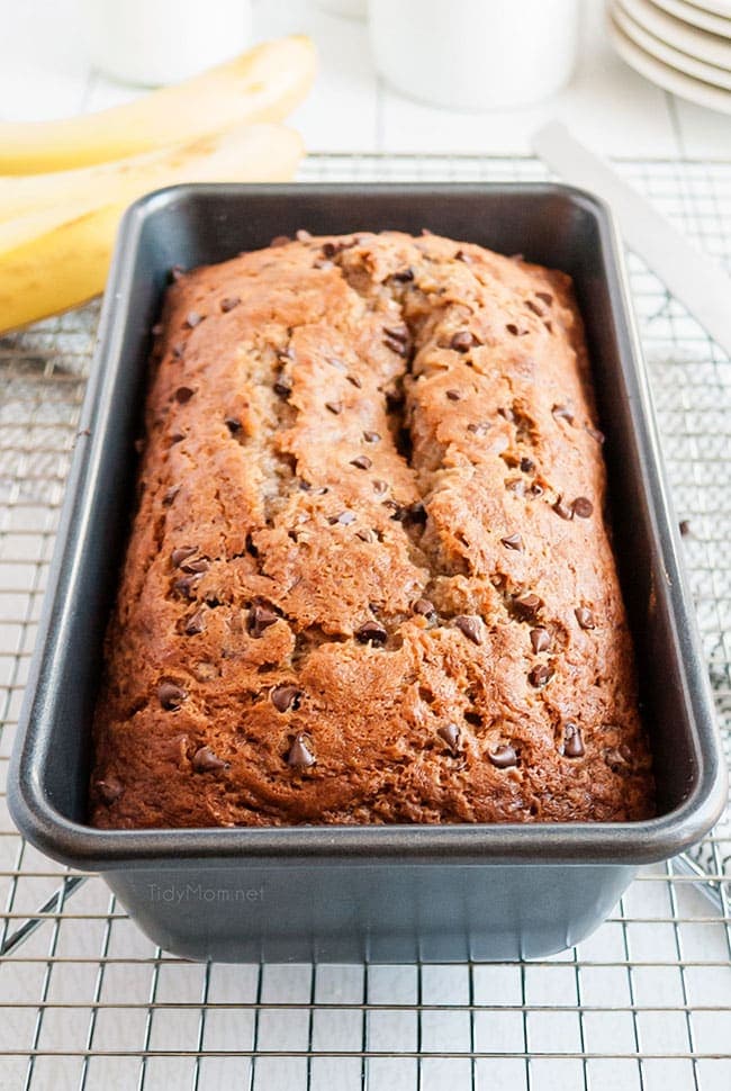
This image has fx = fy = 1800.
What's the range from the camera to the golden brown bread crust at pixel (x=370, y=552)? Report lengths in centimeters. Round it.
43 cm
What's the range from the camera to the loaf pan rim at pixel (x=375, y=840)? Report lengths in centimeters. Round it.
37 cm
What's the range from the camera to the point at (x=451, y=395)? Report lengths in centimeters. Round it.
46 cm
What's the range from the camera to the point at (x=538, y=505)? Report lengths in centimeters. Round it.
44 cm
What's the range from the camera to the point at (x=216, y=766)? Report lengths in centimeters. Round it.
40 cm
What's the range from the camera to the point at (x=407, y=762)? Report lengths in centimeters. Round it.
40 cm
